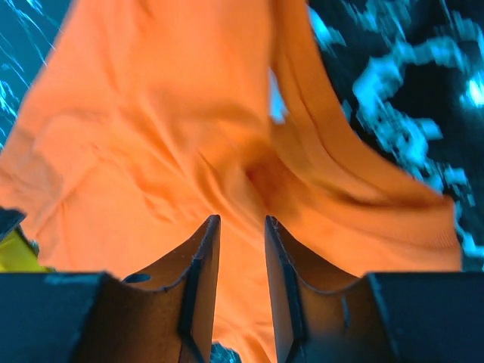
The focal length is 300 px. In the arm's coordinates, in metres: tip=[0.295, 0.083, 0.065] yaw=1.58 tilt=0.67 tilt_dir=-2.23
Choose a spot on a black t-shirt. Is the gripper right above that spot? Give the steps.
Black t-shirt: at (404, 60)
Spot straight below the gripper: (284, 183)
Error right in the image ≈ 0.054 m
Error up in the image ≈ 0.075 m
Image right, in the arm's axes = (cos(yaw), sin(yaw)) = (cos(1.58), sin(1.58)) = (-0.009, 1.000)
Image up, in the arm's axes = (-sin(yaw), cos(yaw)) = (-1.000, -0.009)
Move = error right · image right + error up · image up = 0.054 · (-0.009, 1.000) + 0.075 · (-1.000, -0.009) = (-0.075, 0.053) m
New position = tip + move = (0.295, 0.083) + (-0.075, 0.053) = (0.220, 0.136) m
Distance to move = √((-0.075)² + 0.053²) = 0.092 m
Lined up (within 0.02 m)? 0.092 ≥ 0.02, so no
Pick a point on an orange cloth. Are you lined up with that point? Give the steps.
Orange cloth: at (145, 134)
Spot straight below the gripper: (284, 183)
Error right in the image ≈ -0.118 m
Error up in the image ≈ 0.015 m
Image right, in the arm's axes = (cos(yaw), sin(yaw)) = (cos(1.58), sin(1.58)) = (-0.009, 1.000)
Image up, in the arm's axes = (-sin(yaw), cos(yaw)) = (-1.000, -0.009)
Move = error right · image right + error up · image up = -0.118 · (-0.009, 1.000) + 0.015 · (-1.000, -0.009) = (-0.014, -0.118) m
New position = tip + move = (0.295, 0.083) + (-0.014, -0.118) = (0.281, -0.035) m
Distance to move = √((-0.014)² + (-0.118)²) = 0.119 m
Lined up (within 0.02 m)? 0.119 ≥ 0.02, so no
